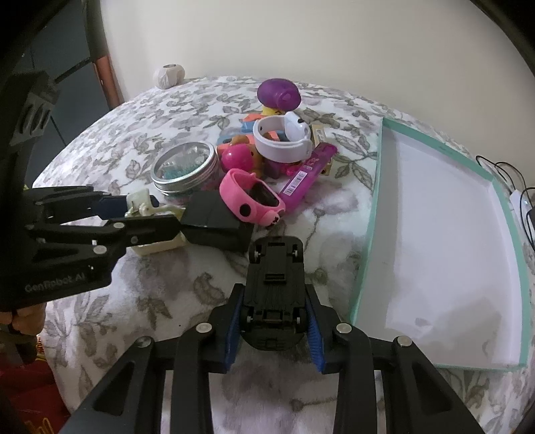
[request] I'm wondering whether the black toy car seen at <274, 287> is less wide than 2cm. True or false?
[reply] false
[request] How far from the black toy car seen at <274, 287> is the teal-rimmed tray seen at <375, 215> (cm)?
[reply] 8.7cm
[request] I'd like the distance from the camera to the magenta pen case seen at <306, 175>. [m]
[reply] 0.172m
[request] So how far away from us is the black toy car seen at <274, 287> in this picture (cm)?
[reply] 11.0cm
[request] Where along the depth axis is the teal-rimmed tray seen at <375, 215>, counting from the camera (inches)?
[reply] 5.3in
